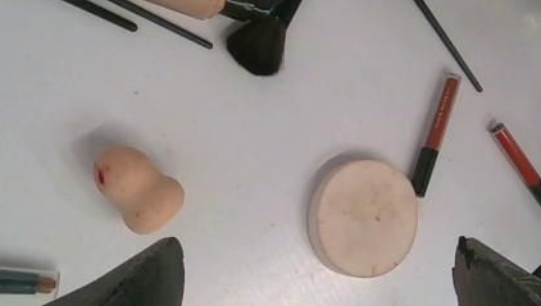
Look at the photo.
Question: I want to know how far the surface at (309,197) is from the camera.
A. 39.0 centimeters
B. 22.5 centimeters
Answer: A. 39.0 centimeters

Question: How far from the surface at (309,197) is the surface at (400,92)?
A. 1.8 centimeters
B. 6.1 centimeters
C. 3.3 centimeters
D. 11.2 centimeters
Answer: D. 11.2 centimeters

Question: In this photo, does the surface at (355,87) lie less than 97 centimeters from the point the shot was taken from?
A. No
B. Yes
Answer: B. Yes

